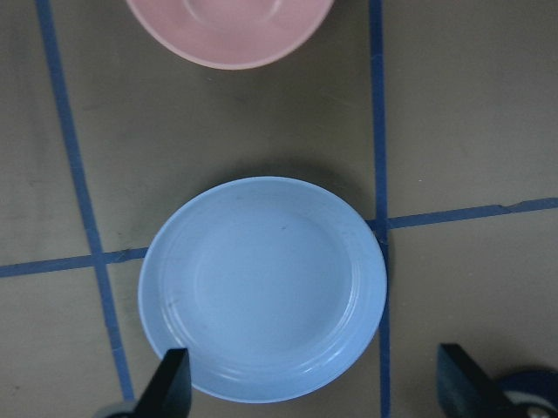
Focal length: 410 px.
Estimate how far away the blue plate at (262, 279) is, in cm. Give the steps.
Physical size ≈ 19.9 cm
Edges: (176, 212), (350, 365)
Size in the image = √((350 − 176)² + (365 − 212)²) = 232 px
Distance = focal length × physical size ÷ size in the image = 410 × 19.9 ÷ 232 = 35.2 cm
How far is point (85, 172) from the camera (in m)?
0.312
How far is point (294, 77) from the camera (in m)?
0.308
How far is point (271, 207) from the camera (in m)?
0.326
